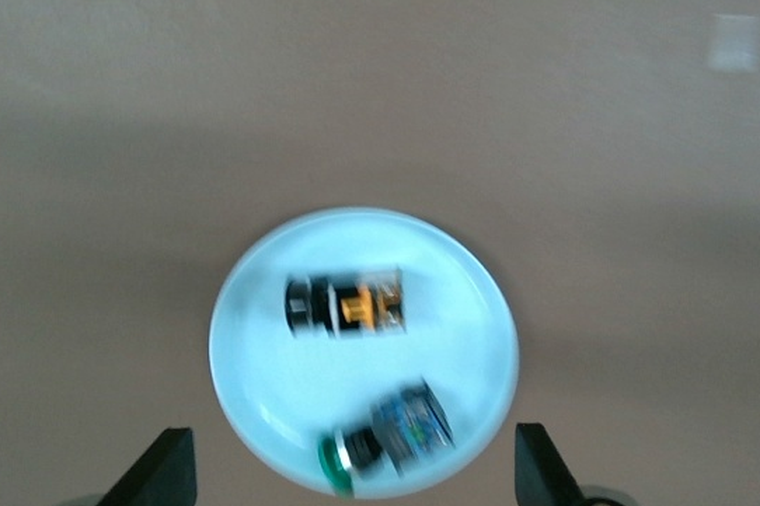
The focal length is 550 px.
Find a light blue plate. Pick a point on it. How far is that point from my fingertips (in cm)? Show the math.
Where the fingertips would meet: at (358, 435), depth ≈ 16.4 cm
Light blue plate: at (286, 388), depth ≈ 34.9 cm
Forward = object depth − fingertip depth = 34.9 − 16.4 = 18.5 cm
Right of the fingertips ≈ -5.8 cm
Down from the fingertips ≈ 4.0 cm
Straight-line distance = √(forward² + right² + down²) = √(18.5² + (-5.8)² + 4.0²) = 19.8 cm
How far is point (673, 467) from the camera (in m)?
0.363
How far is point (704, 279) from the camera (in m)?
0.334
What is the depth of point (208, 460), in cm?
36.8
